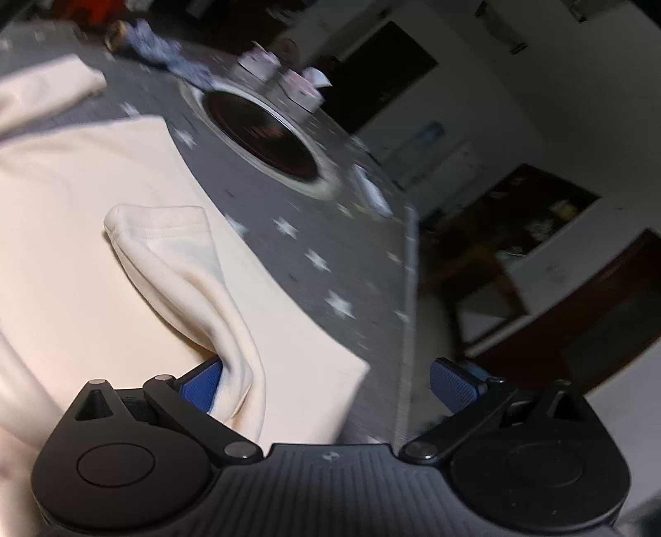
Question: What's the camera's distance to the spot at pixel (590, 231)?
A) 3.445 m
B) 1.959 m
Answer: B) 1.959 m

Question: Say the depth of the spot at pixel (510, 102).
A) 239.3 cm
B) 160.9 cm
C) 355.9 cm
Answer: C) 355.9 cm

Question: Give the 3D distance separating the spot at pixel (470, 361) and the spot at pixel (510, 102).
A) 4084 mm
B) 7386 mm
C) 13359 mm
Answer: A) 4084 mm

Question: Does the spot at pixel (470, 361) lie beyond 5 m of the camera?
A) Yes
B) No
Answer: B) No

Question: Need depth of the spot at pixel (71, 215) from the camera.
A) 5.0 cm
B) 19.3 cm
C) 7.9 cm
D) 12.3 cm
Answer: D) 12.3 cm

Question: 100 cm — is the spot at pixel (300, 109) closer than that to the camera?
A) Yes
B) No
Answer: A) Yes

